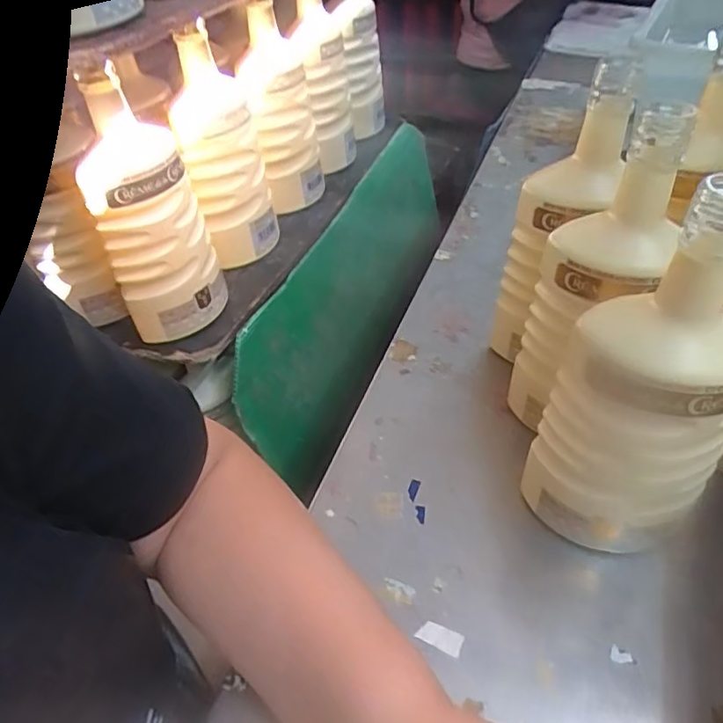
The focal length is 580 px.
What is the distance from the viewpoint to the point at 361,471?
45.8 cm

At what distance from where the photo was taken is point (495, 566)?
15.80 inches

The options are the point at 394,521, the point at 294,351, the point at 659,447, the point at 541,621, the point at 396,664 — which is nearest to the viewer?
the point at 396,664

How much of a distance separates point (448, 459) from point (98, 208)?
1.115 ft

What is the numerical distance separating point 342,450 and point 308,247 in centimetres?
28.4

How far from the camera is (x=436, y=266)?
0.641 meters

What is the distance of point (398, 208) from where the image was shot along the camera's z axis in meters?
0.835

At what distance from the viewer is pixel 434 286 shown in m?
0.616

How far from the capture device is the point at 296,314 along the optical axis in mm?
641

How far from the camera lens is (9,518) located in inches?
8.90

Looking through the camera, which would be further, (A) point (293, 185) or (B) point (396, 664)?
(A) point (293, 185)

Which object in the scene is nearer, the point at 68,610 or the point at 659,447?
the point at 68,610

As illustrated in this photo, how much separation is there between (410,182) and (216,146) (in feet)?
1.257

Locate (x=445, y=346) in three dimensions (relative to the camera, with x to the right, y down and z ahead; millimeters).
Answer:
(81, -14, 561)

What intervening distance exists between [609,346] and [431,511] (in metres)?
0.185

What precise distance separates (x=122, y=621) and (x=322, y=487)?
18.8cm

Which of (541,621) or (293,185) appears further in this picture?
(293,185)

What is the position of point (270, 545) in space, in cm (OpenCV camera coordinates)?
(-4.6, 9.3, 29.4)

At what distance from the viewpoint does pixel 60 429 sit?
24.7cm

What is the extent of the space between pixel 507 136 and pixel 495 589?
621mm

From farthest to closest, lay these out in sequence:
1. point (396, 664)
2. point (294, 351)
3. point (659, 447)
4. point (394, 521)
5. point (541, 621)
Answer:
point (294, 351) > point (394, 521) > point (541, 621) > point (659, 447) > point (396, 664)

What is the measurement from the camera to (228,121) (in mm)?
536

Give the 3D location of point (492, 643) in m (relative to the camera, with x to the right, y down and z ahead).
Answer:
(0.082, 0.177, 0.365)
